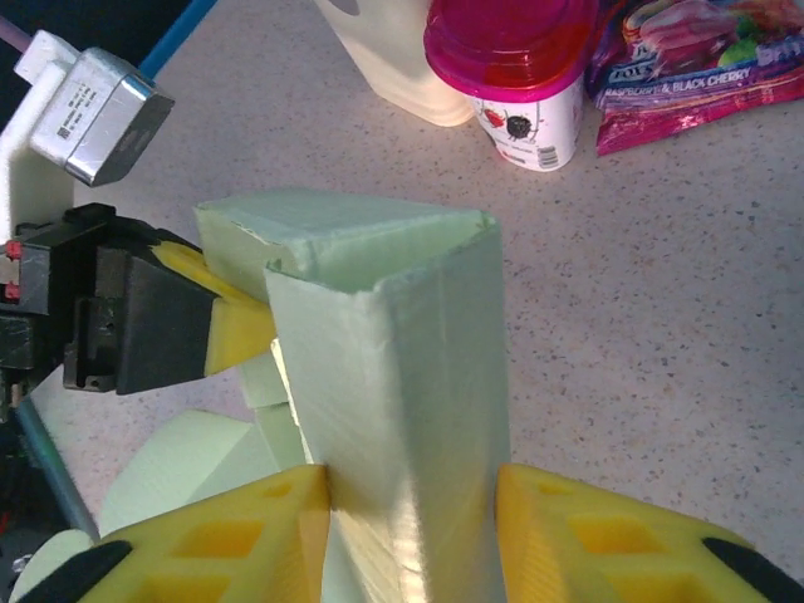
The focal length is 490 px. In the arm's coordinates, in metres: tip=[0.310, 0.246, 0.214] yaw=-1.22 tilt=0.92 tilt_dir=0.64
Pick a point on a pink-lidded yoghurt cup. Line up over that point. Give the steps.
Pink-lidded yoghurt cup: pixel (515, 55)
Going straight down, the gripper lands at: (411, 489)
Error right in the picture ≈ 0.024 m
Error up in the picture ≈ 0.204 m
Picture right, in the arm's axes = (cos(yaw), sin(yaw)) = (cos(-1.22), sin(-1.22)) = (0.344, -0.939)
Picture up, in the arm's axes = (-sin(yaw), cos(yaw)) = (0.939, 0.344)
Move = error right * picture right + error up * picture up = 0.024 * (0.344, -0.939) + 0.204 * (0.939, 0.344) = (0.200, 0.048) m
Goal = tip + move = (0.310, 0.246) + (0.200, 0.048) = (0.510, 0.294) m
Length of the move = sqrt(0.200^2 + 0.048^2) = 0.206 m
Lined up already (within 0.02 m)? 0.206 >= 0.02, so no
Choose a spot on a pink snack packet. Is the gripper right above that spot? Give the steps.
Pink snack packet: pixel (676, 65)
Going straight down, the gripper lands at: (411, 489)
Error right in the picture ≈ 0.108 m
Error up in the picture ≈ 0.235 m
Picture right, in the arm's axes = (cos(yaw), sin(yaw)) = (cos(-1.22), sin(-1.22)) = (0.344, -0.939)
Picture up, in the arm's axes = (-sin(yaw), cos(yaw)) = (0.939, 0.344)
Move = error right * picture right + error up * picture up = 0.108 * (0.344, -0.939) + 0.235 * (0.939, 0.344) = (0.258, -0.021) m
Goal = tip + move = (0.310, 0.246) + (0.258, -0.021) = (0.568, 0.225) m
Length of the move = sqrt(0.258^2 + (-0.021)^2) = 0.259 m
Lined up (within 0.02 m)? 0.259 >= 0.02, so no
